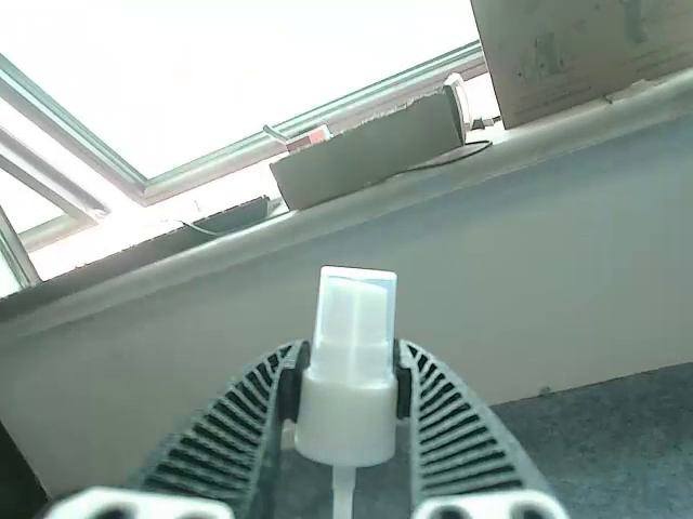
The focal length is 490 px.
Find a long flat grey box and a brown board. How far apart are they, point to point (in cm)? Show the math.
Long flat grey box: at (368, 146), depth ≈ 41.7 cm
Brown board: at (585, 49), depth ≈ 40.4 cm
Offset in the image plane ≈ 19.5 cm
Depth offset = 41.7 - 40.4 = 1.3 cm
Straight-line distance = sqrt(offset in the image plane^2 + depth offset^2) = sqrt(19.5^2 + 1.3^2) = 19.5 cm
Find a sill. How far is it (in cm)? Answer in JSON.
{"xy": [563, 132], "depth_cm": 39.3}
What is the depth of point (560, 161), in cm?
42.8
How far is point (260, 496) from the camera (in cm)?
8.1
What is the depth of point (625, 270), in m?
0.45
